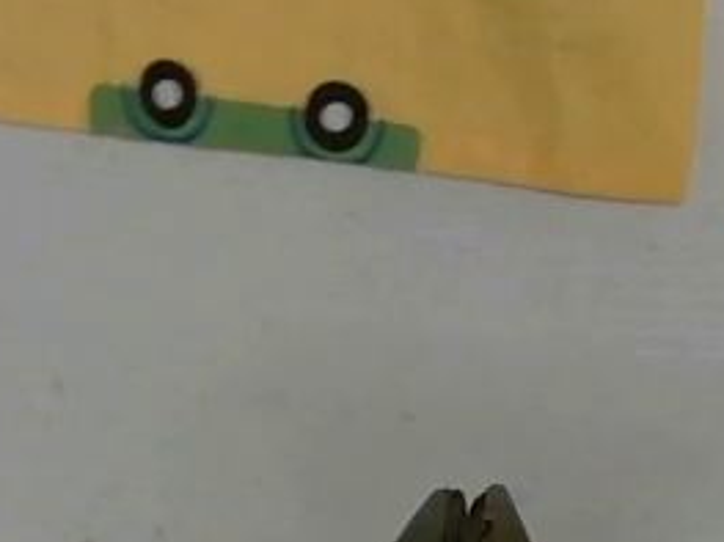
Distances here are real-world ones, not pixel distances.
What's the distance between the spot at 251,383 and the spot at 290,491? 30 mm
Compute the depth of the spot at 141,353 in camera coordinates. 300 mm
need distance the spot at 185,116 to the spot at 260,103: 21 mm
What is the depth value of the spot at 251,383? 290 mm
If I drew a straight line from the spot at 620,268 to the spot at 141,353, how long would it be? 130 mm
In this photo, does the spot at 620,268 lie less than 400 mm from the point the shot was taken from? yes
